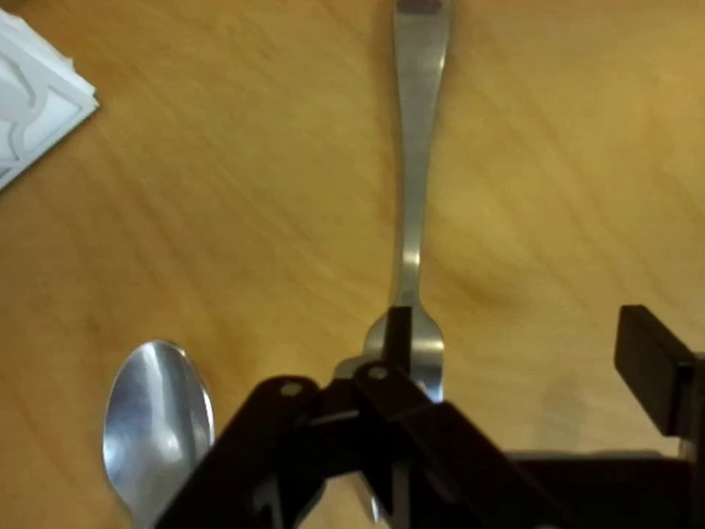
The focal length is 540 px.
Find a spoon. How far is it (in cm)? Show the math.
Position in the image: (161, 421)
Edge pixels: (110, 482), (194, 368)
Size in pixels = √((194 − 110)² + (482 − 368)²) = 142 px
Real size ≈ 4.9 cm
Distance = focal length × real size ÷ size in pixels = 540 × 4.9 ÷ 142 = 18.6 cm
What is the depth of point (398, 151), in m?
0.21
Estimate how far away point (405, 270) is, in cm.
20.2
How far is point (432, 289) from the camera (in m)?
0.20
